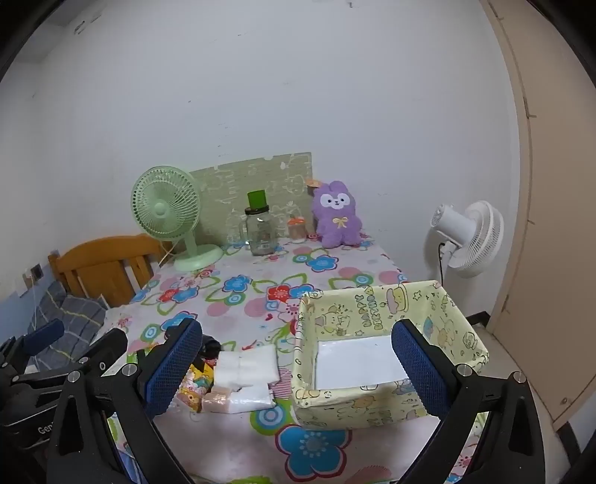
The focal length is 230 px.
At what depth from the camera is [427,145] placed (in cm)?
68.5

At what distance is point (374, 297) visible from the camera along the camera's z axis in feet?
0.961

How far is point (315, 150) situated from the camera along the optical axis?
2.290 feet

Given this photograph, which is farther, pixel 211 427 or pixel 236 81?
pixel 236 81

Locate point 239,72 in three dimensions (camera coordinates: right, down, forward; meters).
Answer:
(-0.191, -0.612, 0.568)

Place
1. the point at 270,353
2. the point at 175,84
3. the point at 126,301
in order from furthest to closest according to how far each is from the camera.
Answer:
1. the point at 126,301
2. the point at 175,84
3. the point at 270,353

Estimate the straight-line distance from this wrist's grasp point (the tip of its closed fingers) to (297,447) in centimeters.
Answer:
18.7

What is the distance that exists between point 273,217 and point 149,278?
58.4 centimetres

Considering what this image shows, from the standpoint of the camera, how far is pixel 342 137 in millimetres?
682

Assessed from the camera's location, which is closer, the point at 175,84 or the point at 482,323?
the point at 175,84

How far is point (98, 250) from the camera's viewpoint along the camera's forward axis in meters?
0.753

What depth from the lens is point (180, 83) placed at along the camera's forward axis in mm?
561

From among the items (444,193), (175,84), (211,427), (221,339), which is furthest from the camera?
(444,193)

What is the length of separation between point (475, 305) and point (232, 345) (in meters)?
1.365

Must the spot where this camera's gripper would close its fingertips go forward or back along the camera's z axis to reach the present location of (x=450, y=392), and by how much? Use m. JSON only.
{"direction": "back", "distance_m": 0.076}

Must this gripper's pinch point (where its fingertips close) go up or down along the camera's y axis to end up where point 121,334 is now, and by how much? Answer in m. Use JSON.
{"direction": "down", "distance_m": 0.019}

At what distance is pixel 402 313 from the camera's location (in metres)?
0.296

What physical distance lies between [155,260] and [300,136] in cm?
73.6

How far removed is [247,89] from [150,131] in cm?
38.4

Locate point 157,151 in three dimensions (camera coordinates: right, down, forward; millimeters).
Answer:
(-503, -376, 658)

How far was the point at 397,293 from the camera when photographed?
0.946 feet

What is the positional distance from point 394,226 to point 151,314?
835mm

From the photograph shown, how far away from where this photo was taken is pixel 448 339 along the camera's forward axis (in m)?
0.223

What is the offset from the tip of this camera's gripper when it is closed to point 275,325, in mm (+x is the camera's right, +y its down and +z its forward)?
(-38, 88, 265)

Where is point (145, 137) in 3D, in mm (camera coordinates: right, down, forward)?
(-557, -435, 629)

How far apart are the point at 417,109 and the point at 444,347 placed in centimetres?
80.4
